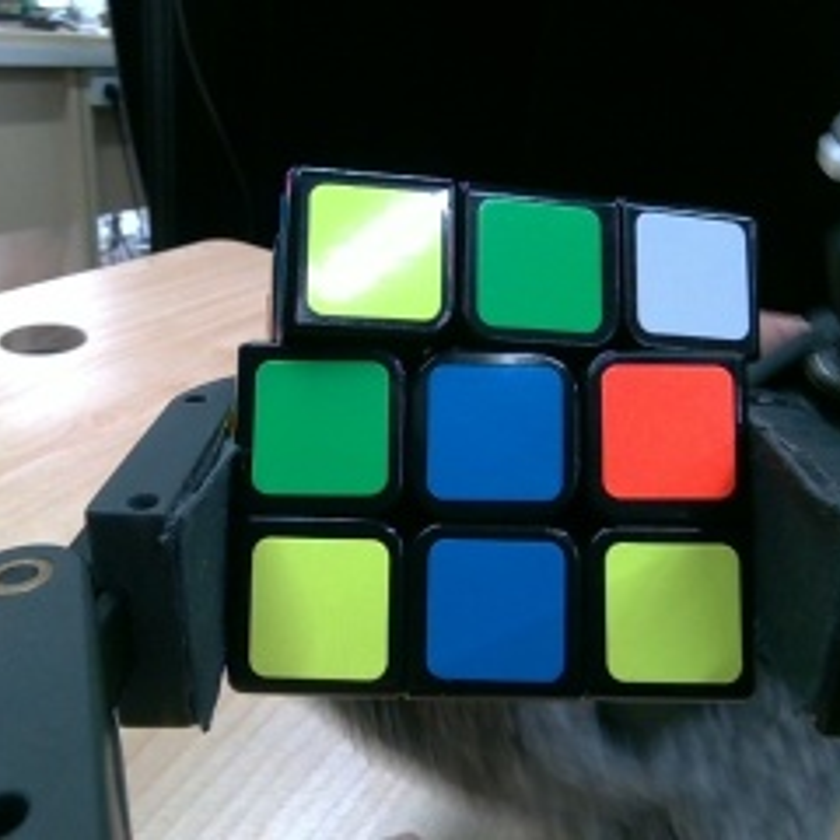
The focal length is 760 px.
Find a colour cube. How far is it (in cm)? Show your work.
Location: (488, 505)
Edge pixels: (237, 431), (745, 436)
Apparent size = sqrt((745 - 237)**2 + (436 - 431)**2) = 508 px
True size ~ 6.1 cm
Depth = focal length * true size / apparent size = 760 * 6.1 / 508 = 9.1 cm
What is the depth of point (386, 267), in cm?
8.9
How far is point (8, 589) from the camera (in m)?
0.069
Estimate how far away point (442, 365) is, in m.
0.090
